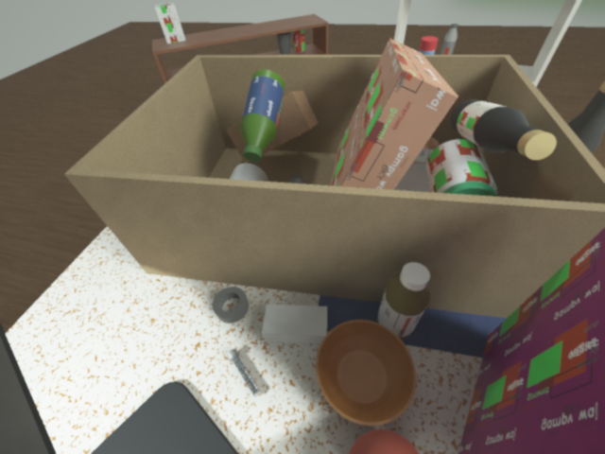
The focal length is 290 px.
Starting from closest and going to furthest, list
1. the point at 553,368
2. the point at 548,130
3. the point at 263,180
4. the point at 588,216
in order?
the point at 553,368 → the point at 588,216 → the point at 548,130 → the point at 263,180

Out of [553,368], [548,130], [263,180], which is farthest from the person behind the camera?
[263,180]

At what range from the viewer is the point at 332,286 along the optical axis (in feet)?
1.446

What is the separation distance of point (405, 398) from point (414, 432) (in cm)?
4.3

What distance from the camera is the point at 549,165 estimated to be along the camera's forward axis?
372 millimetres

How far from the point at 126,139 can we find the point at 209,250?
8.02 inches

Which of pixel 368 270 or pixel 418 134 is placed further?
pixel 368 270

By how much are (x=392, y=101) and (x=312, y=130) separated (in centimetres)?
40.8

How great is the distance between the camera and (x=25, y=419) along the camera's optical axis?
22.7cm

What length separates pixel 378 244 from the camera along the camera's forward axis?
35.1cm

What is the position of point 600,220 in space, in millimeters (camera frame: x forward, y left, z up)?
(273, -280, 6)

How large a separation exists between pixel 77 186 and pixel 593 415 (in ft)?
1.685

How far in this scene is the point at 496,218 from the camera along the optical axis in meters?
0.292

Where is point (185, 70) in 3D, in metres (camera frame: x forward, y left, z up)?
(0.558, 0.224, 0.300)

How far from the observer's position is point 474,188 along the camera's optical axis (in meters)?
0.408

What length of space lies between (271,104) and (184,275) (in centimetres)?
32.5

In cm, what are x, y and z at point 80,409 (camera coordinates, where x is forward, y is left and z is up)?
(37.8, 28.8, -23.7)

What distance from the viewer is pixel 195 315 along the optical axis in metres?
0.457

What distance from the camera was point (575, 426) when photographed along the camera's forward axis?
0.569 feet

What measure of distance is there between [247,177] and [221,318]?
263mm

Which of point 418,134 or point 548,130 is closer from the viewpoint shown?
point 418,134

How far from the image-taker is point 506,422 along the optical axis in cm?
25.4

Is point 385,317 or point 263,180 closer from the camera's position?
point 385,317
